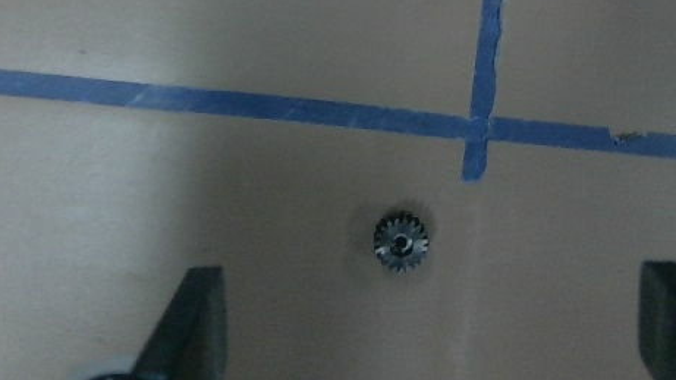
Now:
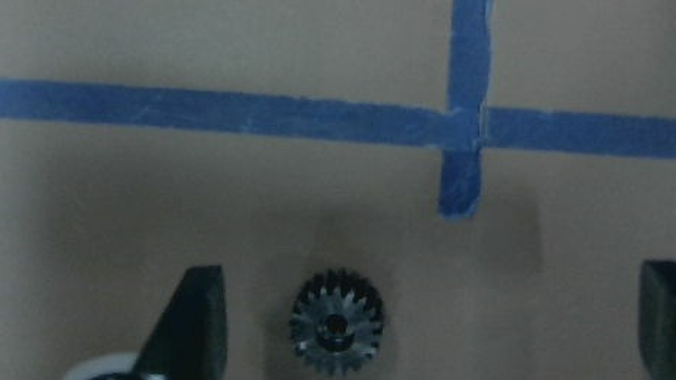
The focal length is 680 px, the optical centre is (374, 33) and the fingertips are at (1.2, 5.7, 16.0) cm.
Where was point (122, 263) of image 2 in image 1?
[271, 205]
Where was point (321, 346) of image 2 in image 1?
[393, 254]
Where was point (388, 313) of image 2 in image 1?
[429, 238]
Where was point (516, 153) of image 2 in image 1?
[507, 144]
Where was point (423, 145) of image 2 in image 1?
[454, 138]
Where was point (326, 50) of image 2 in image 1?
[401, 79]
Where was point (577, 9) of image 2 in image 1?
[545, 61]
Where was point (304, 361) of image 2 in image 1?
[383, 262]
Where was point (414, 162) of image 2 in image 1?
[449, 148]
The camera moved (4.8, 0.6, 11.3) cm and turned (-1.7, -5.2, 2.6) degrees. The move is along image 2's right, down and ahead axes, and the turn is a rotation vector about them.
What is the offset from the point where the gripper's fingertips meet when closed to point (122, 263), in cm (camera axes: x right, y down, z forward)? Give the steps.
In image 1: (271, 205)
Lens distortion: small
With the camera's turn undone = (271, 205) rotated by (1.7, 5.2, -2.6) degrees = (341, 185)
Parallax in x = 341 - 122 = 219 px
Pixels from centre = 341 - 374 = -33 px
Depth = (focal length * move right - pixels from centre * move ahead) / parallax = (680 * 4.8 - (-33) * 11.3) / 219 = (3264 - (-372.9)) / 219 = 3636.9 / 219 = 16.6 cm
Right of the camera = (x - centre x) * depth / focal length = (122 - 374) * 16.6 / 680 = -6.2 cm
Down from the camera = (y - centre y) * depth / focal length = (263 - 33) * 16.6 / 680 = 5.6 cm
Offset = (right, down, depth) - fingertips = (-6.2, 5.6, 16.6) - (1.2, 5.7, 16.0) = (-7.4, -0.1, 0.6) cm
Would the fingertips close on that exact spot? no
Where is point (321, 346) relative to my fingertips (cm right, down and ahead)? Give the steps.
In image 1: (393, 254)
Lens distortion: small
With the camera's turn undone = (393, 254) rotated by (1.7, 5.2, -2.6) degrees = (464, 231)
Parallax in x = 464 - 321 = 143 px
Pixels from centre = 464 - 374 = 90 px
Depth = (focal length * move right - pixels from centre * move ahead) / parallax = (680 * 4.8 - 90 * 11.3) / 143 = (3264 - 1017) / 143 = 2247 / 143 = 15.7 cm
Right of the camera = (x - centre x) * depth / focal length = (321 - 374) * 15.7 / 680 = -1.2 cm
Down from the camera = (y - centre y) * depth / focal length = (346 - 33) * 15.7 / 680 = 7.2 cm
Offset = (right, down, depth) - fingertips = (-1.2, 7.2, 15.7) - (1.2, 5.7, 16.0) = (-2.4, 1.5, -0.3) cm
Would the fingertips close on that exact spot? maybe
